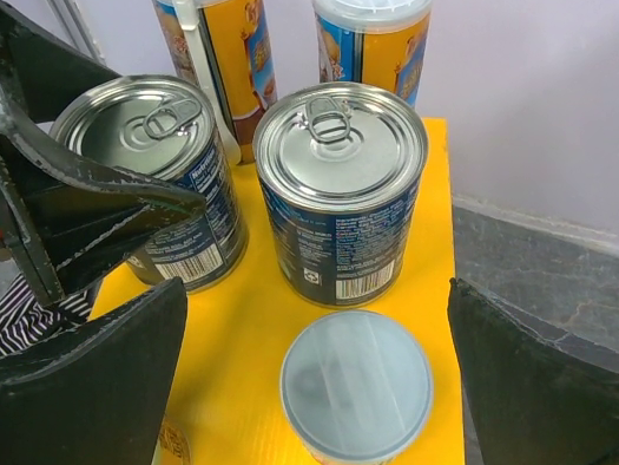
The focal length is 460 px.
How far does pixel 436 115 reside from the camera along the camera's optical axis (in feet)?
2.115

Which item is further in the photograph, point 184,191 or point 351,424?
point 184,191

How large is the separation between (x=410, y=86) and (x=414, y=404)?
0.610 feet

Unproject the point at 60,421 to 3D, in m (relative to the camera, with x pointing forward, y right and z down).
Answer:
(0.078, -0.042, 0.032)

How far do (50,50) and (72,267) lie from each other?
0.115 m

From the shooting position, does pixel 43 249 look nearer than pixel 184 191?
Yes

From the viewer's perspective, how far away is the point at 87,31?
0.865 meters

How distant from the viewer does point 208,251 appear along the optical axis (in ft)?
0.911

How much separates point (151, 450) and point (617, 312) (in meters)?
0.712

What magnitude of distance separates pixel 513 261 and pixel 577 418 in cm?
67.7

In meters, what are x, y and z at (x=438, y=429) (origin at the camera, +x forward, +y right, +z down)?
(0.253, 0.072, 0.110)

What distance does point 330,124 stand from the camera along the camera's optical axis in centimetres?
23.9

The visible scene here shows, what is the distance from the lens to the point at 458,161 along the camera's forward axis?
0.696 meters

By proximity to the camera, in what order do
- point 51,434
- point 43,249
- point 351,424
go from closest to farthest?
point 51,434, point 43,249, point 351,424

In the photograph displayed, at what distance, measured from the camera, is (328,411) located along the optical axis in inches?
7.73

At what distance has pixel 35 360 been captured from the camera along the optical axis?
0.083 meters

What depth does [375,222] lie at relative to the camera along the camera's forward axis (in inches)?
8.58

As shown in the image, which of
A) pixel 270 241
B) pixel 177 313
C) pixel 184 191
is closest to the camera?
pixel 177 313

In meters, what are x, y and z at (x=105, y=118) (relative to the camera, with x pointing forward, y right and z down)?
(0.249, -0.109, -0.061)

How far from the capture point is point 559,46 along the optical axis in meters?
0.503

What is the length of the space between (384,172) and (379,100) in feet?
0.153

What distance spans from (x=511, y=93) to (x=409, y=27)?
393 mm

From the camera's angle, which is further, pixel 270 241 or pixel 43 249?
pixel 270 241
